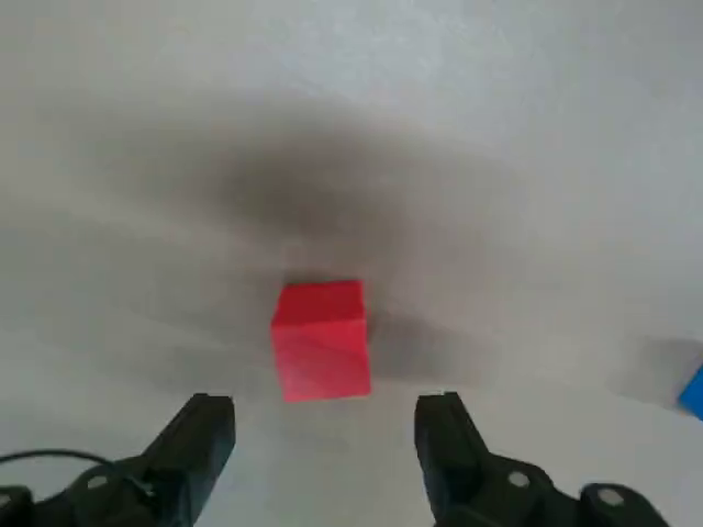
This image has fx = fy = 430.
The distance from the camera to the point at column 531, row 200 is 17.2 centimetres.
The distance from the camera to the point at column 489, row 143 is 16.3 centimetres.
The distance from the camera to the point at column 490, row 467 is 9.7 centimetres.
